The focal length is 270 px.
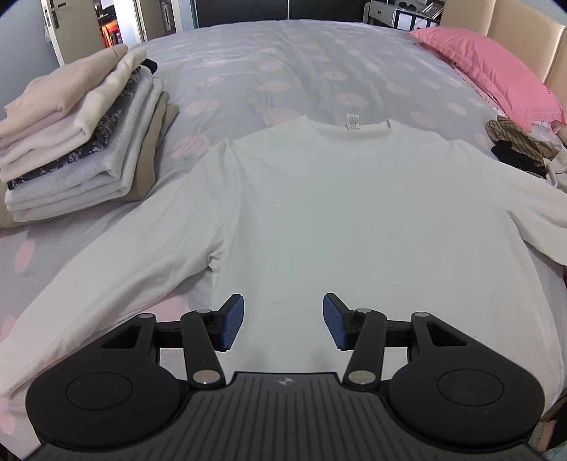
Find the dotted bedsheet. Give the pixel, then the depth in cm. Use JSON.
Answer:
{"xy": [283, 71], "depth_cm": 60.1}

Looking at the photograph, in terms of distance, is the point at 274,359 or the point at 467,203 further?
the point at 467,203

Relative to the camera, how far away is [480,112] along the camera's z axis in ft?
1.87

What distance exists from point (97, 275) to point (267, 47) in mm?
848

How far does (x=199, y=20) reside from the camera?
1577 millimetres

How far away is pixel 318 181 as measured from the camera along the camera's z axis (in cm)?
36.2

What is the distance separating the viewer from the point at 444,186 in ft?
1.22

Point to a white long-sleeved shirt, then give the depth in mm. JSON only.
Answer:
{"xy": [337, 198], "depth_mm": 346}

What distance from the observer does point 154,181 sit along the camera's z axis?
0.35m

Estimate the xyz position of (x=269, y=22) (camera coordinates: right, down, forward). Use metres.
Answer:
(-0.082, -1.094, 1.018)

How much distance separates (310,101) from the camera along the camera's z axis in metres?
0.50

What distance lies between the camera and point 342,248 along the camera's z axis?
1.000 ft

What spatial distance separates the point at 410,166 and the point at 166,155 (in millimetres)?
409

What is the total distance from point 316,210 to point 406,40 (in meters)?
1.29

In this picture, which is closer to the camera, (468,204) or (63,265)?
(63,265)

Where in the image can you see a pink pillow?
[488,71]

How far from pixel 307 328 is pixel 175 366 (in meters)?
0.14

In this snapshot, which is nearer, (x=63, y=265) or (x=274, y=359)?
(x=274, y=359)

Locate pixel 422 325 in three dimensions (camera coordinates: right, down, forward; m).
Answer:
(0.050, 0.032, 0.084)

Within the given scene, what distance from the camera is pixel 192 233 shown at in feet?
1.01
